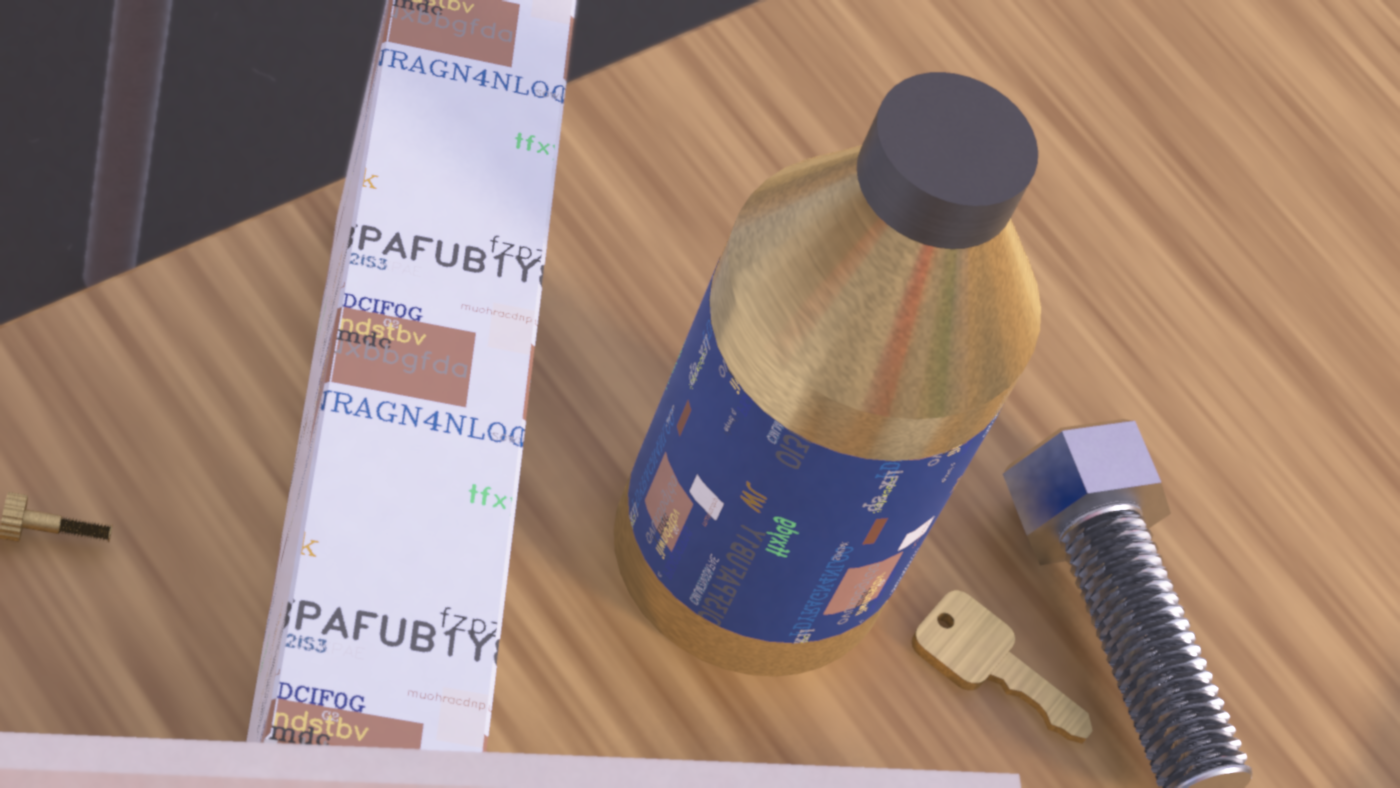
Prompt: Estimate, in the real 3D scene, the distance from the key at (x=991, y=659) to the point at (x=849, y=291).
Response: That's roughly 13.2 cm.

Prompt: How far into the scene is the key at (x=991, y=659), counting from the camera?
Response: About 62.9 cm from the camera.

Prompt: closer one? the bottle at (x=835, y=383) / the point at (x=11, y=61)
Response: The bottle at (x=835, y=383), it seems.

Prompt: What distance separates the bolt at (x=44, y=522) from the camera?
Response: 59.0 cm.

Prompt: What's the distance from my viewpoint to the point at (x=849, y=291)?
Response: Roughly 52.8 cm.

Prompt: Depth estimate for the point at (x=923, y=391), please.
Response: Close to 53.5 cm.

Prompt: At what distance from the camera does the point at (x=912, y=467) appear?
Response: Around 55.2 cm.

